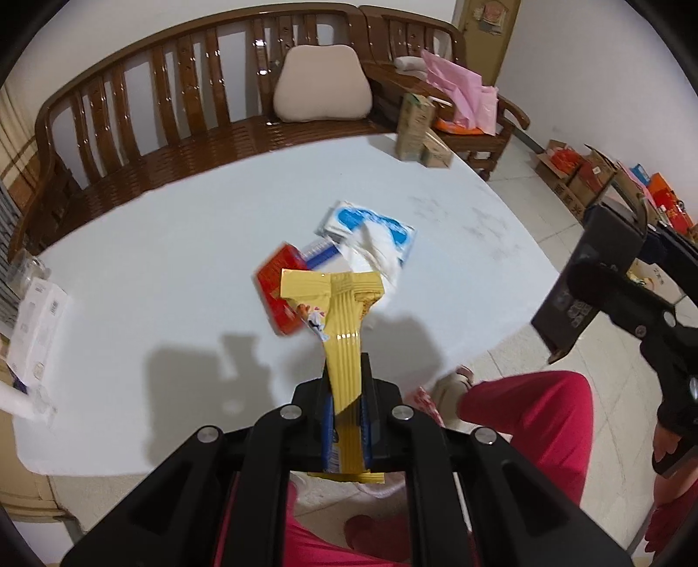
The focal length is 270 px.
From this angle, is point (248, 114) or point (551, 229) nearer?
point (248, 114)

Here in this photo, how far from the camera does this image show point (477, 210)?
0.415m

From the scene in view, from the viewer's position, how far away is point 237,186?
0.403 m

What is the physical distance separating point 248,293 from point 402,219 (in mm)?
244

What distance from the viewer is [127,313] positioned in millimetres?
276

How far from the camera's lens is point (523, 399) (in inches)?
17.01

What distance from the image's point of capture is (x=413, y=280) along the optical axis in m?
0.334

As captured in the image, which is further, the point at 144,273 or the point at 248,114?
the point at 248,114

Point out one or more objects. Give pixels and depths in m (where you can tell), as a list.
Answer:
- red flat carton (273, 288)
- blue-and-white plastic pouch (371, 227): 0.322 m

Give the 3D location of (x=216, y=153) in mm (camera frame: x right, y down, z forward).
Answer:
(-496, -531, 830)

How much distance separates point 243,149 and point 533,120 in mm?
2547

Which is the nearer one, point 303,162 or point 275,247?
point 275,247

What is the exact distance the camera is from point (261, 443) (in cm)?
6.3

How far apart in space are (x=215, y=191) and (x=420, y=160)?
1.267 ft

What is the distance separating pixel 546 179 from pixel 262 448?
2.318m

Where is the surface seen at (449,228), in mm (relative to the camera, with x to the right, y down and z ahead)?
(160, -101, 386)

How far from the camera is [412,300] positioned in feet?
1.049

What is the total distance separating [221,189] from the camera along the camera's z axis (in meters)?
0.399
